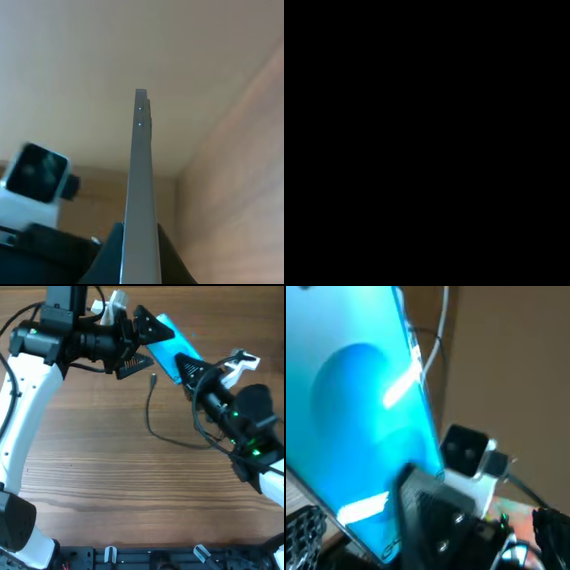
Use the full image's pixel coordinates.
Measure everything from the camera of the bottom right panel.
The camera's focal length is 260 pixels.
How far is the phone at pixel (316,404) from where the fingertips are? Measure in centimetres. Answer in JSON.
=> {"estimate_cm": 5.8}
